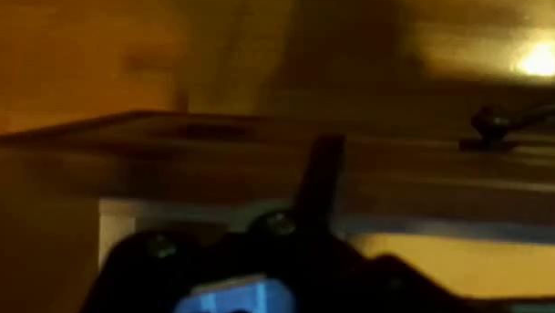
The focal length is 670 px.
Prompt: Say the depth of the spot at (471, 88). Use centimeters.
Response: About 88.6 centimeters from the camera.

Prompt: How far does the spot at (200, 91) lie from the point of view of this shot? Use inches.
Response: That's 38.9 inches.

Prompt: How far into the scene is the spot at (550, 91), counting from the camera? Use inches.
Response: Estimated at 33.8 inches.

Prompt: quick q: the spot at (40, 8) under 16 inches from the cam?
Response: no

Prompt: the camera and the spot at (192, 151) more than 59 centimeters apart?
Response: no

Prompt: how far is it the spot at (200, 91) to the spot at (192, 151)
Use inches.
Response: That's roughly 28.2 inches.

